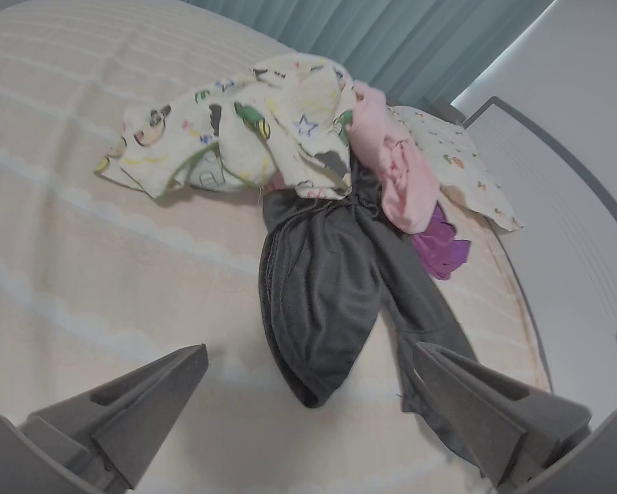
- Now find how far point x=337, y=298 is from point x=344, y=193.
(A) 6.0 centimeters
(B) 9.6 centimeters
- B
- Tell me which of point x=260, y=80 and point x=409, y=374 is more distant from the lens.
(A) point x=260, y=80
(B) point x=409, y=374
- A
- closer to camera: point x=269, y=422 or point x=497, y=155?
(A) point x=269, y=422
(B) point x=497, y=155
- A
- Find the distance between point x=269, y=422 and point x=260, y=80.
(A) 150.8 centimeters
(B) 70.1 centimeters
(C) 32.6 centimeters
(D) 324.2 centimeters
- C
- If I'm looking through this camera, how far away is point x=344, y=193?
(A) 20.5 centimeters
(B) 10.8 centimeters
- A
- Let me know the depth of point x=337, y=298.
(A) 9.4 centimeters
(B) 17.5 centimeters
(C) 5.1 centimeters
- B
